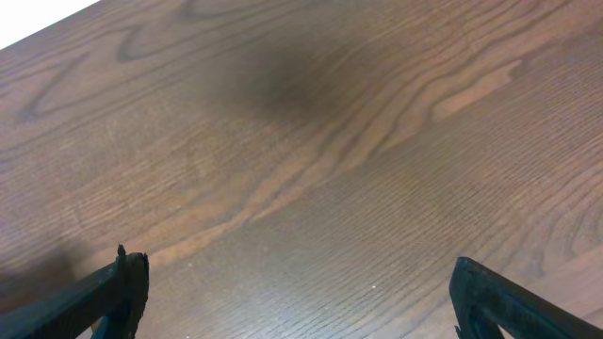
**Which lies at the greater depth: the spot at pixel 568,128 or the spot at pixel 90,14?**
The spot at pixel 90,14.

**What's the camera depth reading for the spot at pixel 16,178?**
0.350 m.

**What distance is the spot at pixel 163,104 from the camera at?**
0.356 m.

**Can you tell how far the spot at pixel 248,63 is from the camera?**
0.359 m.

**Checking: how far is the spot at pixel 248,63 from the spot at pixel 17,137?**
0.289 m.

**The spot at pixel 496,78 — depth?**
0.335 m.

